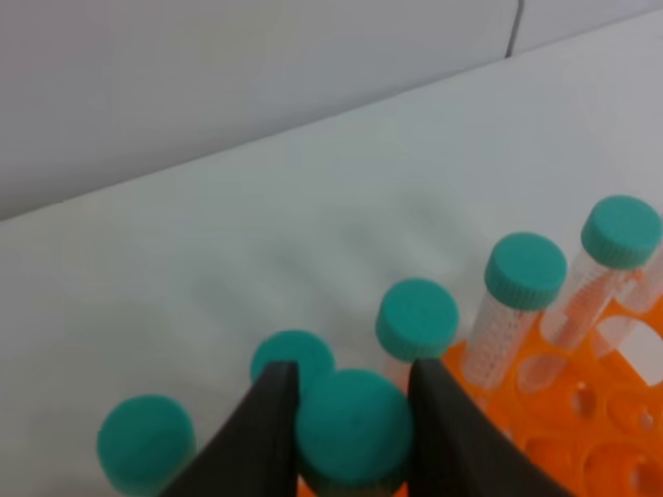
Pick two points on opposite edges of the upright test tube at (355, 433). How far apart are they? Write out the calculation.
Physical size ≈ 2.0 cm
Endpoints: (295, 433), (413, 433)
Size in pixels = 413 - 295 = 118 px
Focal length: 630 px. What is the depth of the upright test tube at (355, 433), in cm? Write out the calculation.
Distance = focal length * physical size / size in pixels = 630 * 2.0 / 118 = 10.7 cm
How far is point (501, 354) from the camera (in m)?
0.196
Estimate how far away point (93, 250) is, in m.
0.312
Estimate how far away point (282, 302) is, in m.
0.298
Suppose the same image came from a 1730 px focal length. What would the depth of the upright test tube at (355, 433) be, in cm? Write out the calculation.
Distance = focal length * physical size / size in pixels = 1730 * 2.0 / 118 = 29.3 cm
